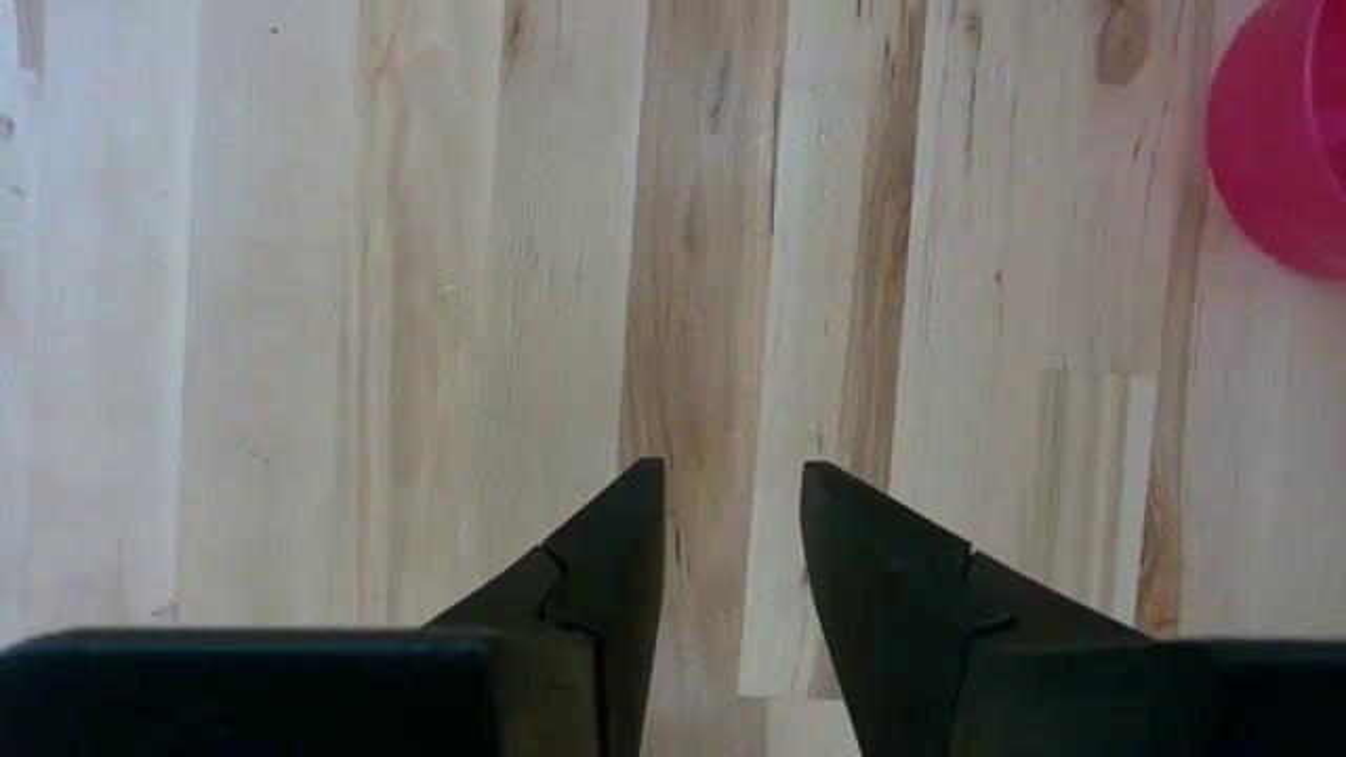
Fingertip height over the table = 10.5 centimeters
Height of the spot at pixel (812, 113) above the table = 0.0 centimeters
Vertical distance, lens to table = 21.3 centimeters
